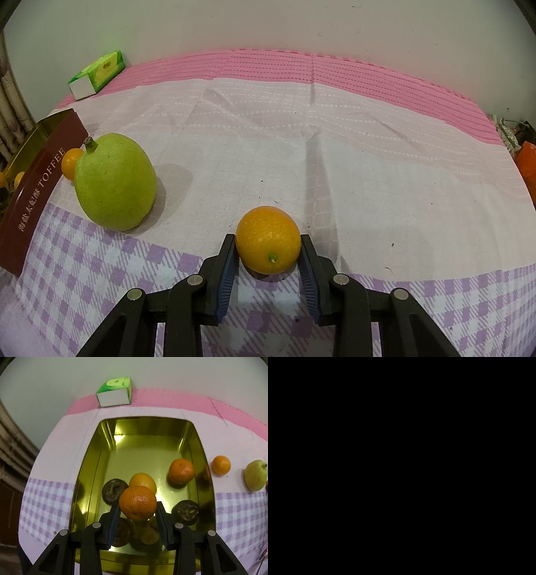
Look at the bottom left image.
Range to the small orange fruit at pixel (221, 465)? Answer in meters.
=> about 0.149 meters
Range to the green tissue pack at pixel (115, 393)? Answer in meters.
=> about 0.268 meters
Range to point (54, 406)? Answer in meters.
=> about 0.410 meters
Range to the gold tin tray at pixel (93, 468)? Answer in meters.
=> about 0.176 meters
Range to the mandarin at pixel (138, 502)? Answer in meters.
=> about 0.095 meters
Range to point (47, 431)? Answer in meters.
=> about 0.569 meters
